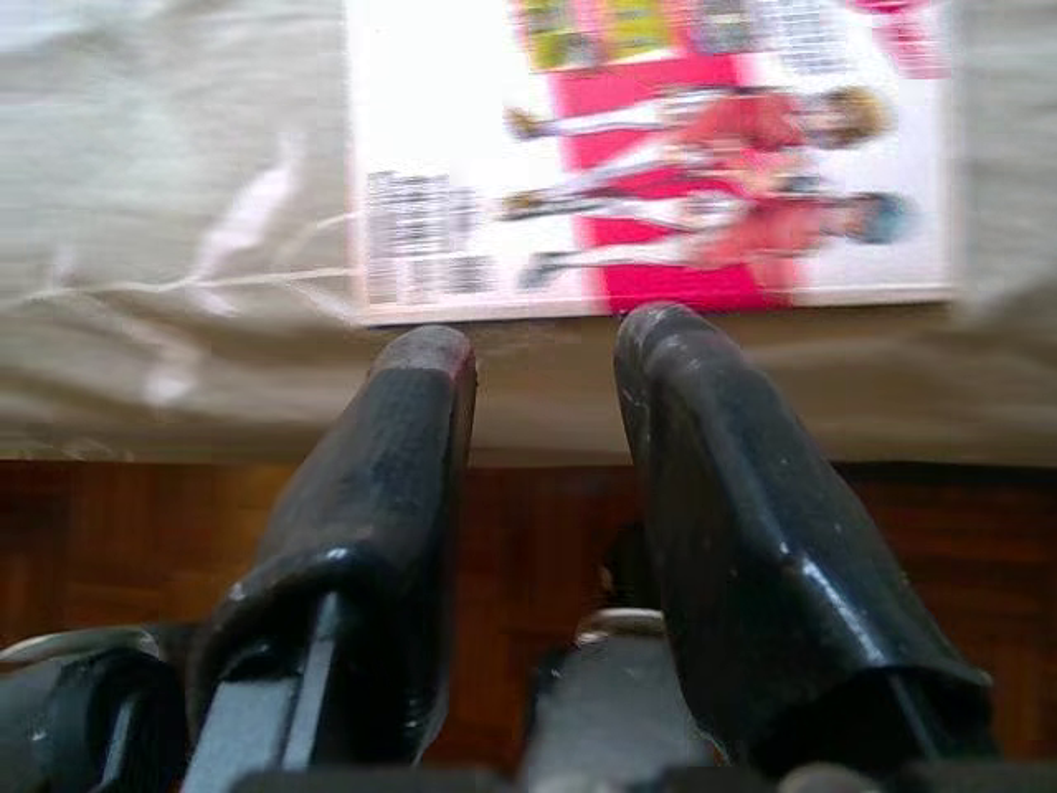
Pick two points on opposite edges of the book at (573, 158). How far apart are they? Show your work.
True span ≈ 21.5 cm
Opposite edges: (351, 162), (947, 152)
Span in pixels = √((947 - 351)² + (162 - 152)²) = 596 px
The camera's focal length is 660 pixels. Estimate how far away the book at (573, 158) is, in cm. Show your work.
Distance = focal length · true span / span in pixels = 660 · 21.5 / 596 = 23.8 cm
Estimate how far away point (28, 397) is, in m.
0.312
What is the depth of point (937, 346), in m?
0.234
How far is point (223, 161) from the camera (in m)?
0.268
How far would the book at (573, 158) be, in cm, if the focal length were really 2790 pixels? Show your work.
Distance = focal length · true span / span in pixels = 2790 · 21.5 / 596 = 100.6 cm
